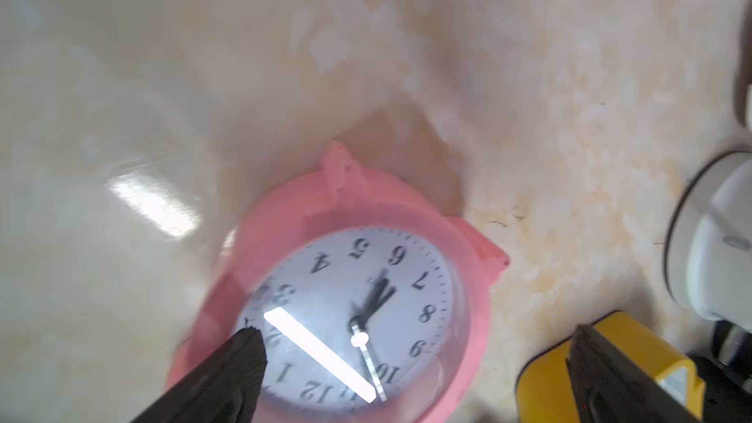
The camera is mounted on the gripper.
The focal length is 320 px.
> If the yellow clock at (x=543, y=397) shifted slightly left in the frame, would the horizontal distance between the yellow clock at (x=543, y=397) and the pink clock at (x=361, y=319) shrink?
Yes.
> For someone standing opposite the camera and facing it, is the yellow clock at (x=543, y=397) to their right or left of the pink clock at (x=361, y=319)?
Left.
> Towing the pink clock at (x=361, y=319) and the yellow clock at (x=543, y=397) away from the lens together, is the pink clock at (x=361, y=319) the trailing one?
Yes.
